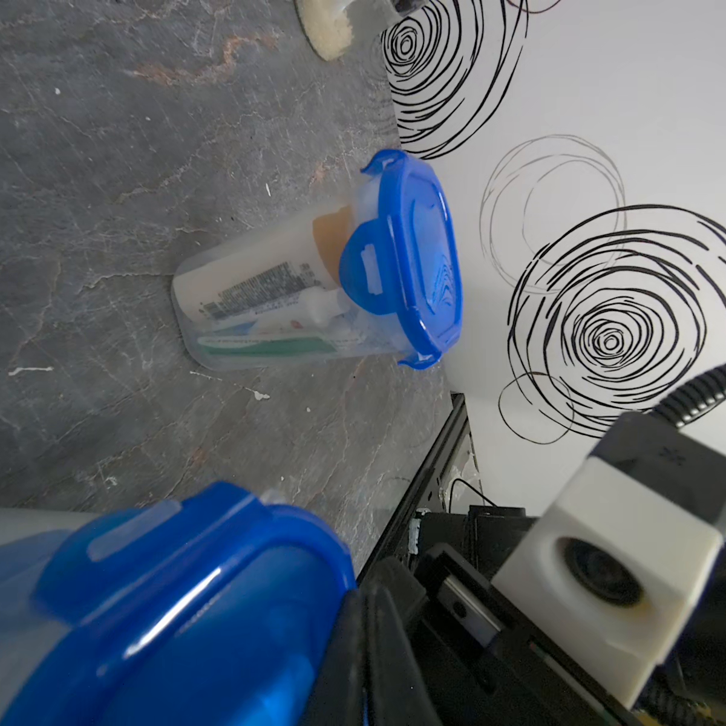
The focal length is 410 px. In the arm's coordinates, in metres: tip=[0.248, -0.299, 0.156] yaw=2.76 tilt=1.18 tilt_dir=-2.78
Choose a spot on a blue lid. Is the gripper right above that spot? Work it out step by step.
Blue lid: at (409, 235)
Where the gripper would land: (44, 539)
Error right in the picture ≈ 0.047 m
Error up in the picture ≈ 0.111 m
Picture right, in the arm's axes = (cos(yaw), sin(yaw)) = (cos(2.76), sin(2.76)) = (-0.928, 0.372)
Picture up, in the arm's axes = (-sin(yaw), cos(yaw)) = (-0.372, -0.928)
Move = error right × picture right + error up × picture up = 0.047 × (-0.928, 0.372) + 0.111 × (-0.372, -0.928) = (-0.085, -0.086) m
Goal = tip + move = (0.248, -0.299) + (-0.085, -0.086) = (0.163, -0.385) m
Distance to move = √((-0.085)² + (-0.086)²) = 0.121 m
Lined up (within 0.02 m)? 0.121 ≥ 0.02, so no
